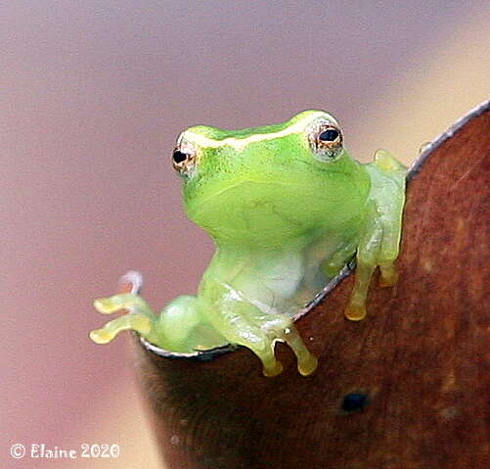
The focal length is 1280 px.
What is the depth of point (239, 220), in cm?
7.8
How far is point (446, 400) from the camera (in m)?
0.06
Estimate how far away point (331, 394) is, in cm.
6.2
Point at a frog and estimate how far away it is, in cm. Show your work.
Pixel: (272, 236)
Edge pixels: (96, 342), (386, 151)
Span in the image = √((386 − 96)² + (342 − 151)²) = 347 px
Actual span ≈ 2.1 cm
Distance = focal length × actual span ÷ span in the image = 1280 × 2.1 ÷ 347 = 7.7 cm
